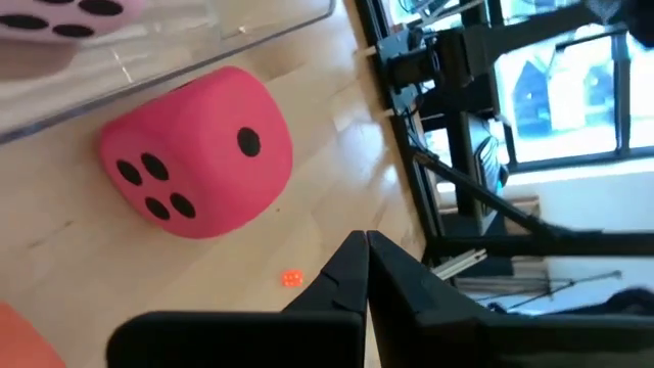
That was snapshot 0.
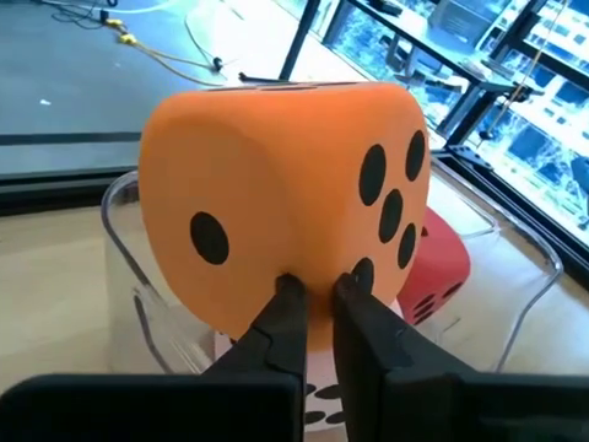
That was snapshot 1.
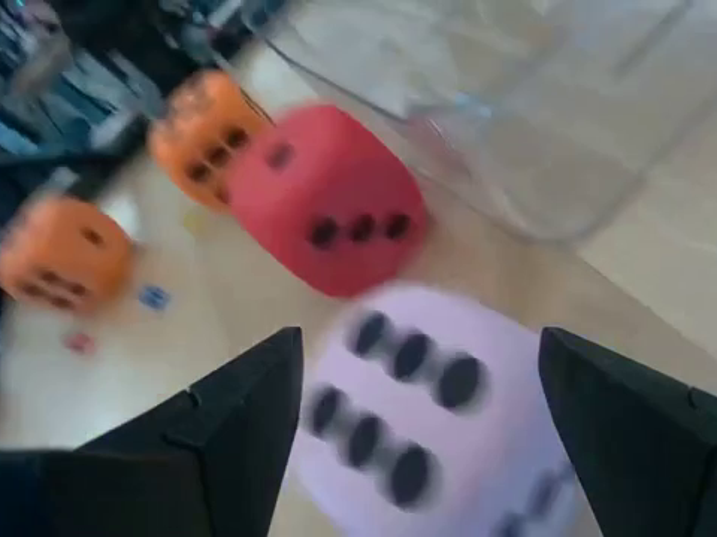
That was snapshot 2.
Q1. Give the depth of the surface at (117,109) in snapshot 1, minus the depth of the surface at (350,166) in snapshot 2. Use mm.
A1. 1549 mm.

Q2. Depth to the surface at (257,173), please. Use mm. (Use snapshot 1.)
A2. About 98 mm.

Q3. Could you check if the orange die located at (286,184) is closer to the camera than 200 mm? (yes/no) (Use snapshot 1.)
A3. Yes.

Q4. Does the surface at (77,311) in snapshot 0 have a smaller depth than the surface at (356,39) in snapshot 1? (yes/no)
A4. Yes.

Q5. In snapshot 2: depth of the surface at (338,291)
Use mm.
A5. About 268 mm.

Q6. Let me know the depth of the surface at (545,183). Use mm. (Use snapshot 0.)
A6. About 2465 mm.

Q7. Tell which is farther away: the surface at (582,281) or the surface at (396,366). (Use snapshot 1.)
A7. The surface at (582,281).

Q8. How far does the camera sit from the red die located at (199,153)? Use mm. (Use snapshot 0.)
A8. About 173 mm.

